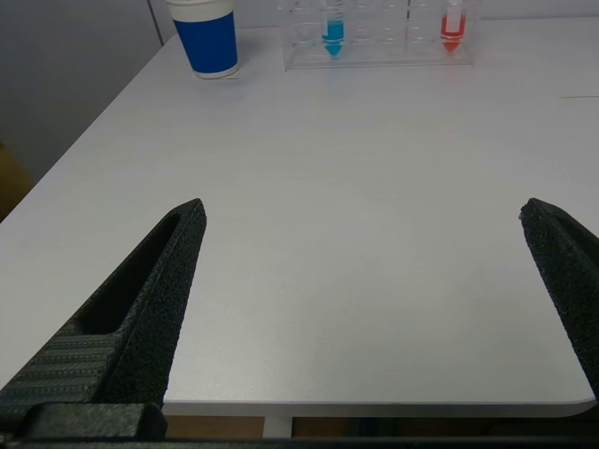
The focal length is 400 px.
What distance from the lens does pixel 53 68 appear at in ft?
2.52

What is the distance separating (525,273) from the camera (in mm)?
247

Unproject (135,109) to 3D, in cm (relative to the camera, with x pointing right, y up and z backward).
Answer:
(-18.4, 13.0, -46.9)

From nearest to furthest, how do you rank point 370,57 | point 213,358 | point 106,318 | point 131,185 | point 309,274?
point 106,318, point 213,358, point 309,274, point 131,185, point 370,57

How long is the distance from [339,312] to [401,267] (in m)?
0.05

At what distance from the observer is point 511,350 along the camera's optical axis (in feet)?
0.69

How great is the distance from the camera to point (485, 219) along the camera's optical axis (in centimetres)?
28.5

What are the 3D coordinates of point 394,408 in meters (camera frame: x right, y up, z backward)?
(0.048, -0.094, -0.201)

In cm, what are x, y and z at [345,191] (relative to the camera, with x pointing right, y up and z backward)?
(3.8, 2.7, -32.4)

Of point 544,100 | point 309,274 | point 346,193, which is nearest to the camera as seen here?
point 309,274

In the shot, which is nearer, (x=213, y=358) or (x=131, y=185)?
(x=213, y=358)

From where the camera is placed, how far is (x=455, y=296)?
0.24 meters

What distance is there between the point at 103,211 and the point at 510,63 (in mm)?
482

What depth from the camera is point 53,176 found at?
0.38 m

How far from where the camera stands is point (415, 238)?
10.99 inches

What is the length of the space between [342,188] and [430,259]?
0.319 feet

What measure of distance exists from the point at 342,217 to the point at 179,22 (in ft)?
1.09

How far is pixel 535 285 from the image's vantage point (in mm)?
240

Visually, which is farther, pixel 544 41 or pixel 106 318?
pixel 544 41

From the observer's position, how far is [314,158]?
36.3 cm

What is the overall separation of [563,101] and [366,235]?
29.2cm

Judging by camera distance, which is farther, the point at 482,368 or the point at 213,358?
the point at 213,358

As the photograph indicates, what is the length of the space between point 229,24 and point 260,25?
0.634 ft
